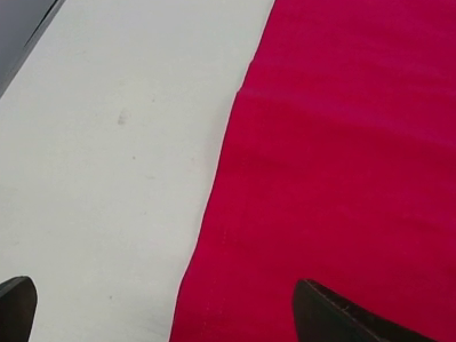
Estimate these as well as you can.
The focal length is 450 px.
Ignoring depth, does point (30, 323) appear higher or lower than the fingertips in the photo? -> lower
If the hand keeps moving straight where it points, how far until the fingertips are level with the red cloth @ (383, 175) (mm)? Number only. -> 88
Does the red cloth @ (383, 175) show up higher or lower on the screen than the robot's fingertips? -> higher
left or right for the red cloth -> right
